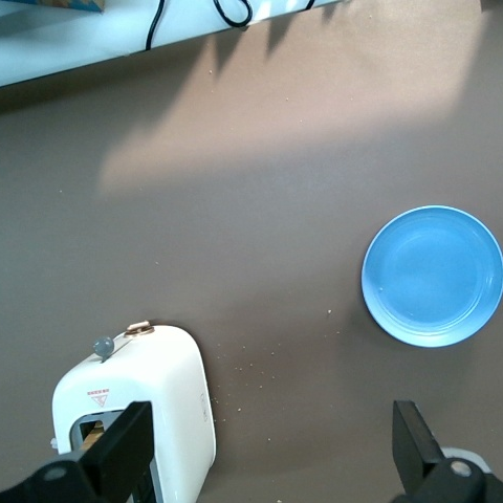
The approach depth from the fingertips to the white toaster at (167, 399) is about 27.0 cm.
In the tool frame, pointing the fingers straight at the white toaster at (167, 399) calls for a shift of 13.6 cm to the left and 12.0 cm down.
